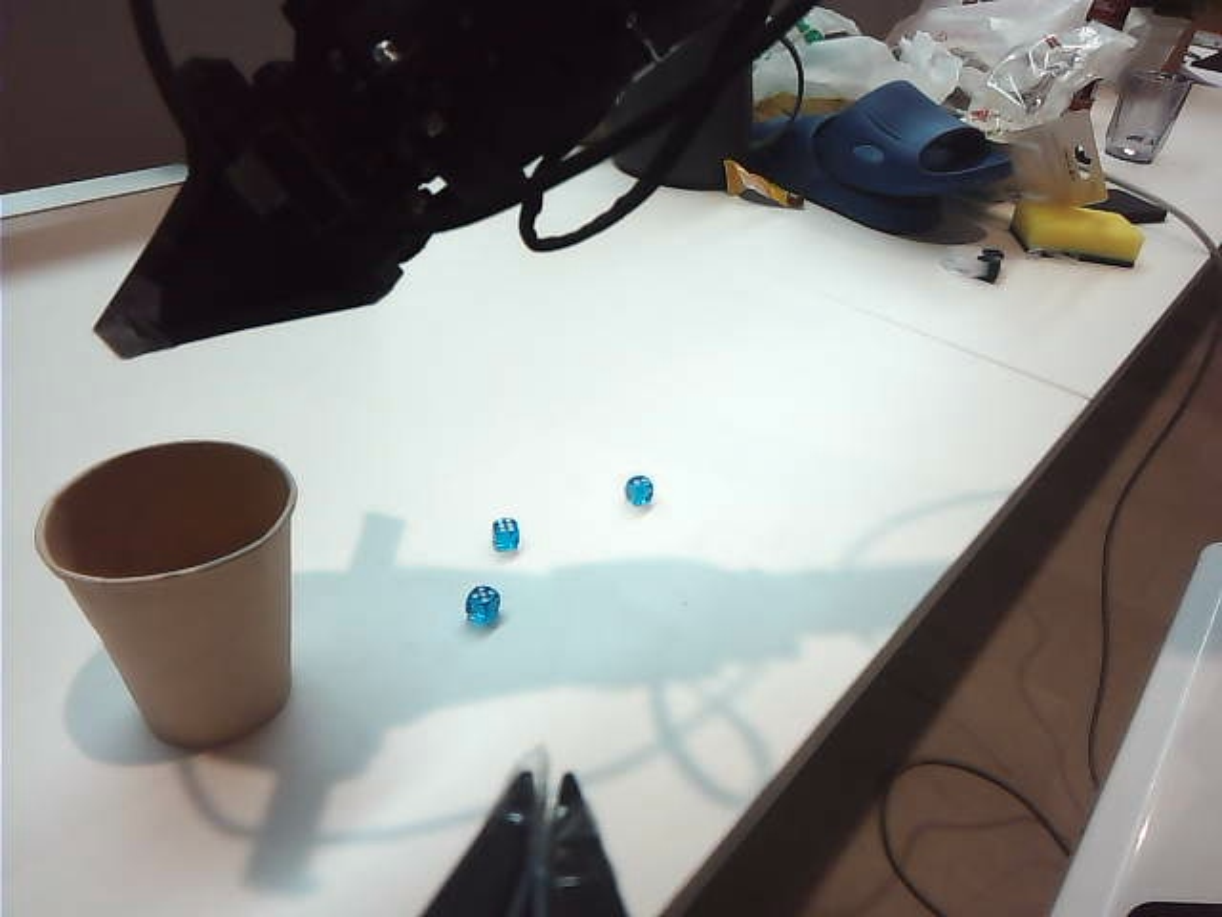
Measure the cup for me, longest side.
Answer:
108 mm.
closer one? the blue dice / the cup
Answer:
The cup.
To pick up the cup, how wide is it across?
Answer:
69 mm.
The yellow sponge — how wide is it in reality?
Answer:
46 mm.
